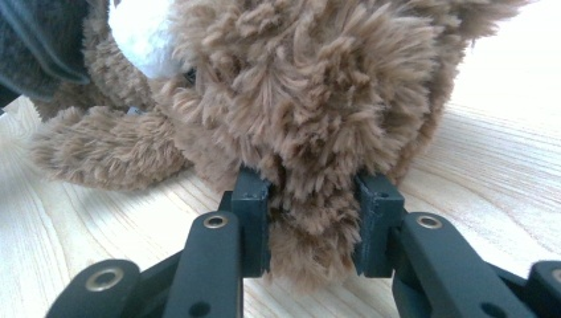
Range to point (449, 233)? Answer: 64 mm
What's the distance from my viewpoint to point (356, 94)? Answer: 71 mm
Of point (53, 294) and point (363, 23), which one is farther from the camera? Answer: point (53, 294)
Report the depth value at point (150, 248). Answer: 156 mm
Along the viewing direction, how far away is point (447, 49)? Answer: 76 mm
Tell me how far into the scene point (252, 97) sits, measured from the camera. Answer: 74 mm
